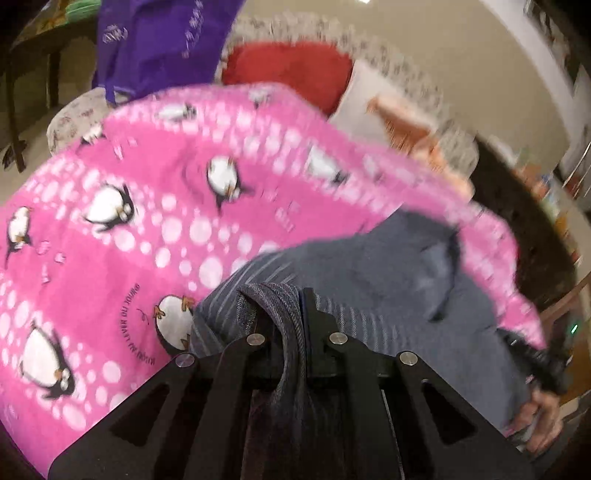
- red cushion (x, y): (288, 70)
